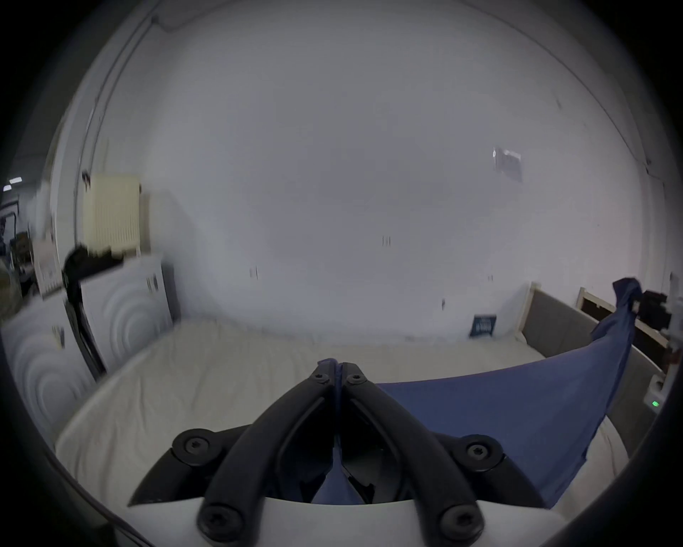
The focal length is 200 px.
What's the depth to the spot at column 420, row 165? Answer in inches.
The spot at column 420, row 165 sits about 32 in away.
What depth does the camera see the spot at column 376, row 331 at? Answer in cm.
Maybe 102 cm.
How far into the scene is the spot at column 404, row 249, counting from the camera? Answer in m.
Looks like 0.91 m.
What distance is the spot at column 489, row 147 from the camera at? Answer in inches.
I'd estimate 29 in.
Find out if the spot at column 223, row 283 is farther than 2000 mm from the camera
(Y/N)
N
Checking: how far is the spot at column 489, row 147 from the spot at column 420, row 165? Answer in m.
About 0.45 m, straight-line.
